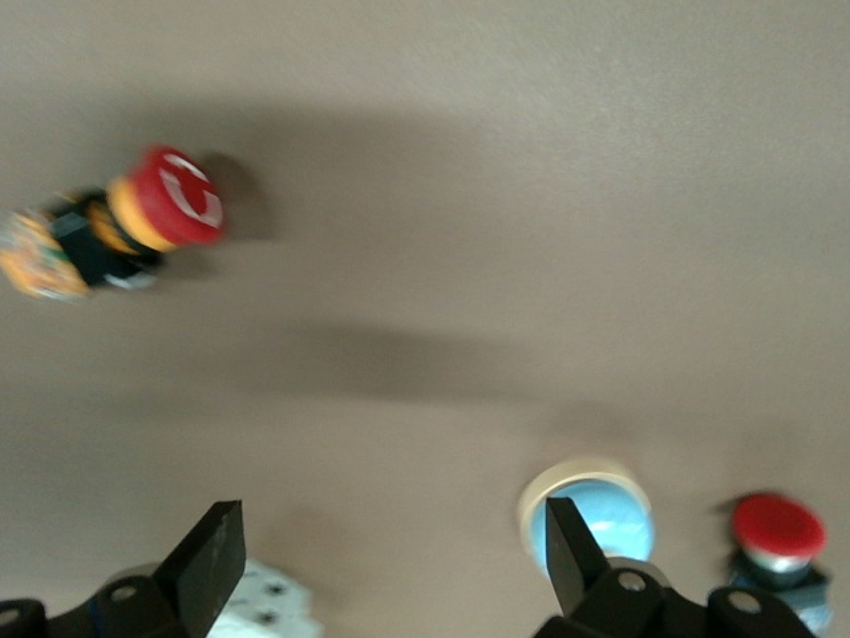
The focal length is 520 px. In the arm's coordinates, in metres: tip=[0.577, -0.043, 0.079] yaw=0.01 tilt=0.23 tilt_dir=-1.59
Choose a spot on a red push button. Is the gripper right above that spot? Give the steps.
Red push button: at (776, 533)
Going straight down, the gripper lands at: (404, 385)
Gap right in the image ≈ 0.181 m
Gap up in the image ≈ -0.072 m
Image right, in the arm's axes = (cos(yaw), sin(yaw)) = (cos(0.01), sin(0.01)) = (1.000, 0.010)
Image up, in the arm's axes = (-sin(yaw), cos(yaw)) = (-0.010, 1.000)
Move = gap right × image right + gap up × image up = 0.181 × (1.000, 0.010) + (-0.072) × (-0.010, 1.000) = (0.182, -0.070) m
New position = tip + move = (0.577, -0.043) + (0.182, -0.070) = (0.759, -0.113) m
Length of the move = √(0.182² + (-0.070)²) = 0.195 m
Lined up (within 0.02 m)? 0.195 ≥ 0.02, so no
